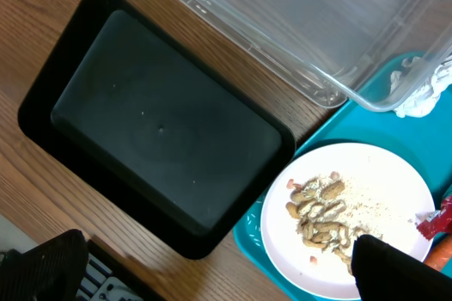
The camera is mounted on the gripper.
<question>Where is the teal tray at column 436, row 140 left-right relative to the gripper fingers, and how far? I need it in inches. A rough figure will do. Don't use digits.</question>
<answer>nine inches to the right</answer>
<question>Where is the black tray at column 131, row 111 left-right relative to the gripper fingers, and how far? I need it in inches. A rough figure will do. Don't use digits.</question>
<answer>four inches to the left</answer>
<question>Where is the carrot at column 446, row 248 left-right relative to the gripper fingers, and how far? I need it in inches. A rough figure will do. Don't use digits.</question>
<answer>ten inches to the right</answer>
